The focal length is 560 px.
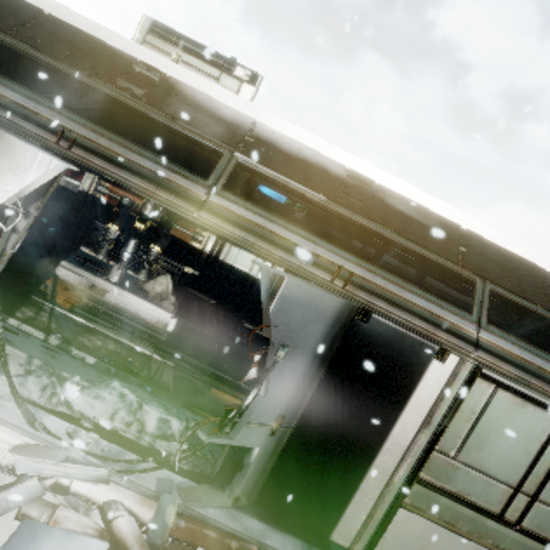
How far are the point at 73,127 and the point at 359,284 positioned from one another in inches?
148

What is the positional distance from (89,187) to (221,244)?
12.1 ft

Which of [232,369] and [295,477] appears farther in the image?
[232,369]

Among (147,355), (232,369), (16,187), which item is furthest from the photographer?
(232,369)

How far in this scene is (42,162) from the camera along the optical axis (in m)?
5.26

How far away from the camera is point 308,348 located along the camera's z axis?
5957mm

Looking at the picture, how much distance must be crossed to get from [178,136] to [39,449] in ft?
24.5

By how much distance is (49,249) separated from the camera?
503 inches

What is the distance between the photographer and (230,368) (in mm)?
12546

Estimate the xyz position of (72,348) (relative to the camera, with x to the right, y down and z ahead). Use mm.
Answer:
(-3446, 1262, 9199)

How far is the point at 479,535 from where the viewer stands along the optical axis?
6.55 m

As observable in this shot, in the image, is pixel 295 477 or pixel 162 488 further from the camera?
pixel 295 477

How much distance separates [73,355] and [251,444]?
4.37m

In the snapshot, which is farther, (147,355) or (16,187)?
(147,355)

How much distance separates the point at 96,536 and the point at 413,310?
4153 mm

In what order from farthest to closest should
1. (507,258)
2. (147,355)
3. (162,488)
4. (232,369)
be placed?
(232,369), (147,355), (507,258), (162,488)

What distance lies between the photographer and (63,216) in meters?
15.4

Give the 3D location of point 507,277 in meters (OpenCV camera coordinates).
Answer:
(3.44, 0.06, 8.54)

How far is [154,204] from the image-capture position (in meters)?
12.7

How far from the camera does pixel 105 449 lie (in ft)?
19.9

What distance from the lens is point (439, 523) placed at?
21.4 ft

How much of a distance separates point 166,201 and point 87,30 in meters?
4.16

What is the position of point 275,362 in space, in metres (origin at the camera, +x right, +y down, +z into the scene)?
(0.00, 0.89, 5.57)
